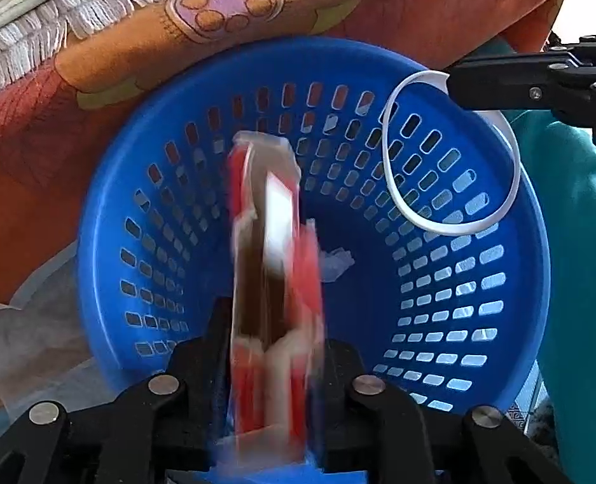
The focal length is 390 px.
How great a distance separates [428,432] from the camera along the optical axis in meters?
0.068

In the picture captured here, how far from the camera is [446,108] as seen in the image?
22.2cm

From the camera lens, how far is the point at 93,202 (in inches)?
6.65

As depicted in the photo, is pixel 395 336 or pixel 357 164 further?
pixel 395 336

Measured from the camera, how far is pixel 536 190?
32.0 centimetres

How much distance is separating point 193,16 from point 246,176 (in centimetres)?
10.4

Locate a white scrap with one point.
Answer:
(338, 263)

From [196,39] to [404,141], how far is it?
0.170m

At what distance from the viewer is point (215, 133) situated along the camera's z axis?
248mm

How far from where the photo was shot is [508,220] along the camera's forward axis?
219 millimetres

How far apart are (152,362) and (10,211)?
115 millimetres

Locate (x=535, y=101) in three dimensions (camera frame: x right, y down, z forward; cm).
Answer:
(8.7, -4.8, 11.6)

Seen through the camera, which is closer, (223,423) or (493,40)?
(223,423)

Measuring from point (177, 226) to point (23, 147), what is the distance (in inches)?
6.16

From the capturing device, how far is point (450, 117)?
0.225 metres

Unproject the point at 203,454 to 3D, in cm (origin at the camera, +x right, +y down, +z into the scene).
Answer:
(-1.7, 4.1, 6.6)

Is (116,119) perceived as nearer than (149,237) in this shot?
Yes

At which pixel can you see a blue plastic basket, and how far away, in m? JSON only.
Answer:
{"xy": [486, 350], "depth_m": 0.211}

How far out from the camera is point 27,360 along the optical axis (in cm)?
36.4
